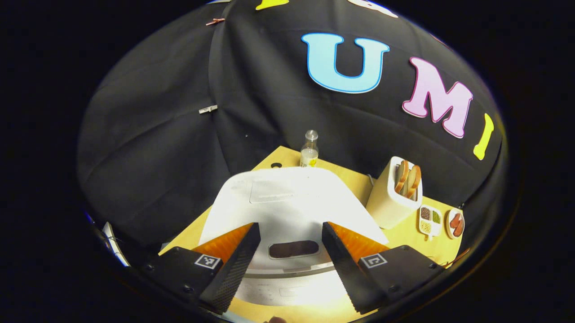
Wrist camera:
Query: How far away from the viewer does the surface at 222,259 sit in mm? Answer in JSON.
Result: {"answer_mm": 76}
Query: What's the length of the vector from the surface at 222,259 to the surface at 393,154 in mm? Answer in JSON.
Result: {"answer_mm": 632}
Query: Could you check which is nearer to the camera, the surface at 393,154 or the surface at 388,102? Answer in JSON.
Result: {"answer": "surface at 388,102"}
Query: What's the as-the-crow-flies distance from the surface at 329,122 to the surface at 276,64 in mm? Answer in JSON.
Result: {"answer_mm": 351}
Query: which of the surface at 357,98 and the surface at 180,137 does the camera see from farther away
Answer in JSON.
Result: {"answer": "surface at 180,137"}
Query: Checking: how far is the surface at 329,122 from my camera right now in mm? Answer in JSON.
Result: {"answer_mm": 522}
